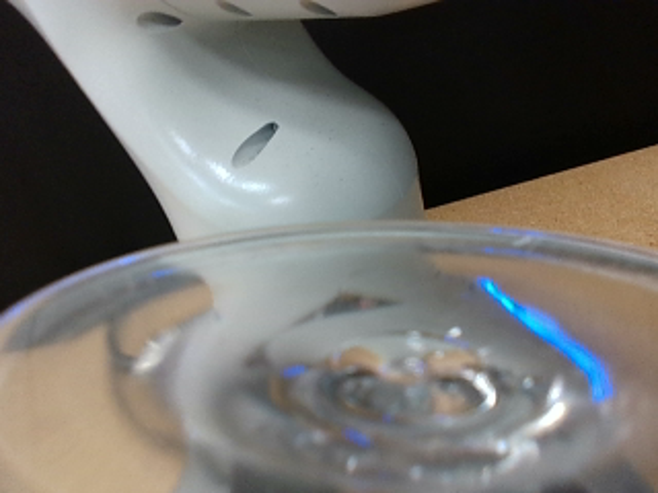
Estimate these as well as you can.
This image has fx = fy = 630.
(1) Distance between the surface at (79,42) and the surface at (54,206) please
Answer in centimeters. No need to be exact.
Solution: approx. 40 cm
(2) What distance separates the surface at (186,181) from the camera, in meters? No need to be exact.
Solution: approx. 0.23 m
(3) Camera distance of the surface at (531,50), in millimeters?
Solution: approx. 616 mm
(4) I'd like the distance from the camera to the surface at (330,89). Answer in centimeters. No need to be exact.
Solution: approx. 26 cm
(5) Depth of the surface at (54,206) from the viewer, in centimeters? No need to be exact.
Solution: approx. 57 cm
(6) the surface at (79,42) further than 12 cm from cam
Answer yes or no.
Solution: yes
